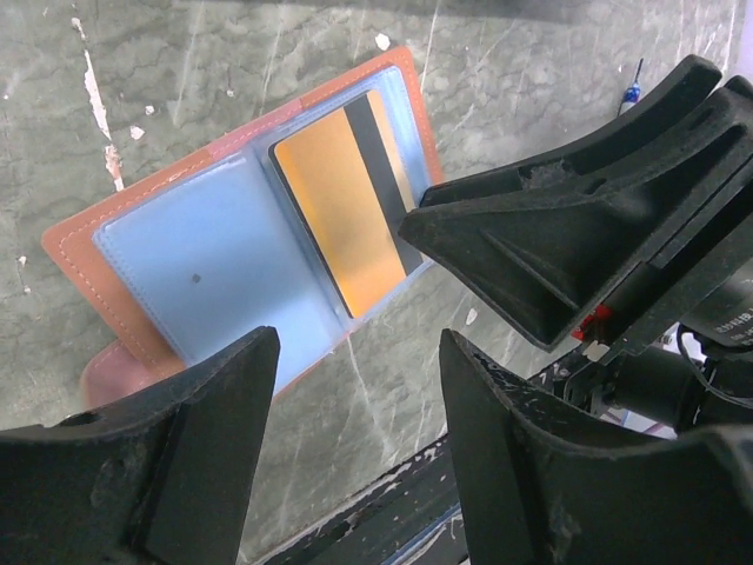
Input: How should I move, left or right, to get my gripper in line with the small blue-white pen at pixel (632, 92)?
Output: right
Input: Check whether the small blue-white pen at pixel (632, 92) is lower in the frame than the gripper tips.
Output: no
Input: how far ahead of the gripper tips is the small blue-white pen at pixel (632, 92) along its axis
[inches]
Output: 9.7 in
